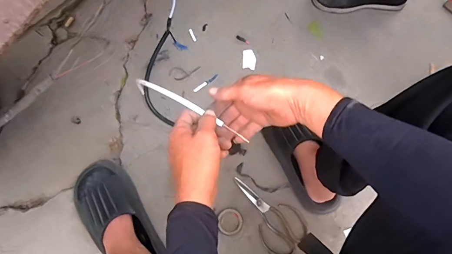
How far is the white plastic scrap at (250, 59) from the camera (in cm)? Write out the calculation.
Edge pixels: (250, 49), (250, 70)
True span ≈ 5.6 cm
Span in the image = 70 - 49 = 21 px
Focal length ≈ 320 px
Depth = focal length × true span / span in the image = 320 × 5.6 / 21 = 85.3 cm
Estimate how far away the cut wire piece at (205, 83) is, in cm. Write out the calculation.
Edge pixels: (193, 91), (218, 75)
True span ≈ 7.7 cm
Span in the image = √((218 - 193)² + (91 - 75)²) = 30 px
Depth = focal length × true span / span in the image = 320 × 7.7 / 30 = 82.1 cm
